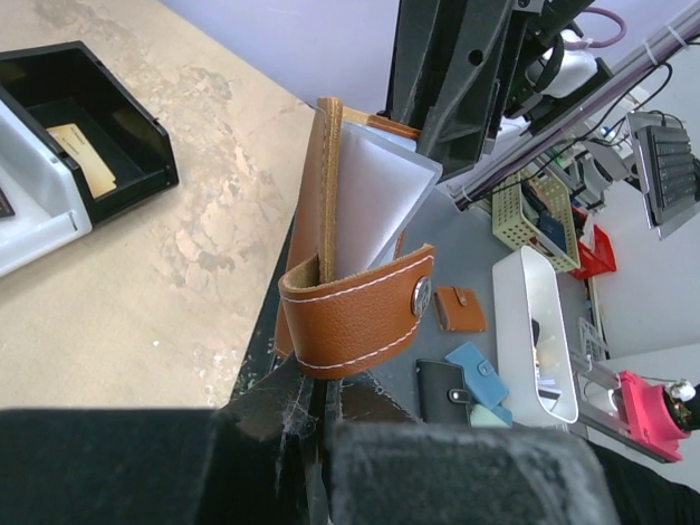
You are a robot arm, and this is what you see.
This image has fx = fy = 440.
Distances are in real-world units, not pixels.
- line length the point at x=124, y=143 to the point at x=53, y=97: 3.6 inches
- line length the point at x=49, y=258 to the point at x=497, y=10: 18.2 inches
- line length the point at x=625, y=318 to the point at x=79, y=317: 120.3 inches
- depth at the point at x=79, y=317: 17.1 inches
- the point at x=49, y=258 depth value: 17.5 inches
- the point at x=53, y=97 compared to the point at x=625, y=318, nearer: the point at x=53, y=97
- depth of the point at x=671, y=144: 27.9 inches
